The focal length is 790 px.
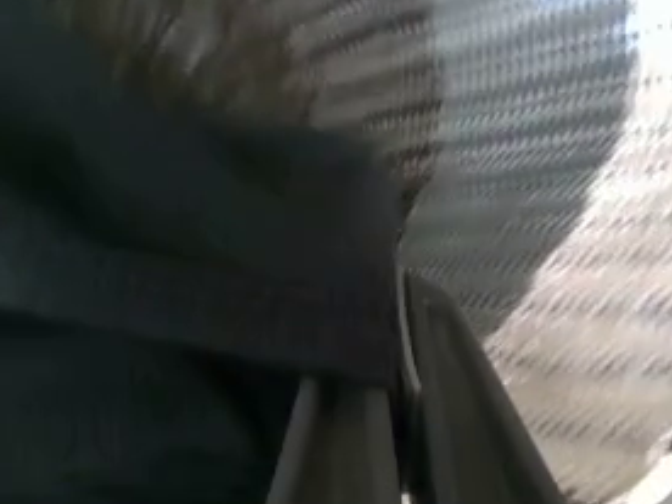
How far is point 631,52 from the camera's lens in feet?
1.556

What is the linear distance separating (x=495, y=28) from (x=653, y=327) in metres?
0.276

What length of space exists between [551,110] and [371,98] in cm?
16.4

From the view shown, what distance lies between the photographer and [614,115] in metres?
0.475

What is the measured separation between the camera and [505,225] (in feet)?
1.625

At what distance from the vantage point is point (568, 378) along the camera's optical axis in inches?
13.32

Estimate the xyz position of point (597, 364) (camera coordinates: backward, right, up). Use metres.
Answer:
(-0.337, 0.112, -0.049)

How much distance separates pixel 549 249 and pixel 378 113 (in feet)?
0.766

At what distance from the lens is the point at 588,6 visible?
0.490 m

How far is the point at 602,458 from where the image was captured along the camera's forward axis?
0.932 ft

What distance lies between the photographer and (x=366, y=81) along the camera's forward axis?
63.2 centimetres

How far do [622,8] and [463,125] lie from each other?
0.452ft

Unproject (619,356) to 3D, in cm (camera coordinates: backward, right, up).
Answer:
(-33.4, 12.0, -4.5)

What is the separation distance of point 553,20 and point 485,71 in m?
0.062

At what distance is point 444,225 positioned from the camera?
54.7cm

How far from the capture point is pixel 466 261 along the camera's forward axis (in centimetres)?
49.3

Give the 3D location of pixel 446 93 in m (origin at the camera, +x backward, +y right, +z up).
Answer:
(-0.589, 0.080, 0.114)
